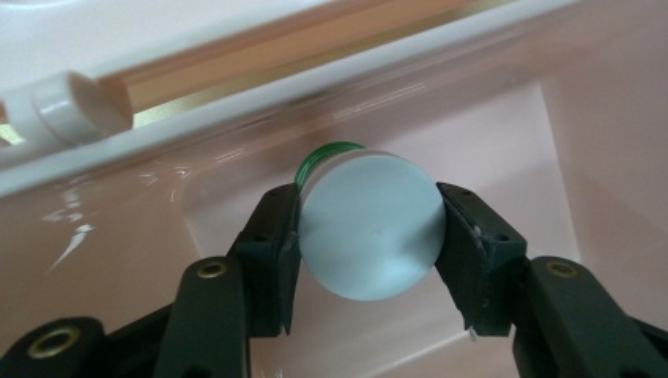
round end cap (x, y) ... 66,111
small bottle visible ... Yes
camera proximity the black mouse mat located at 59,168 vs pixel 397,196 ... Not visible
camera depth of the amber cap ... No amber cap in this image
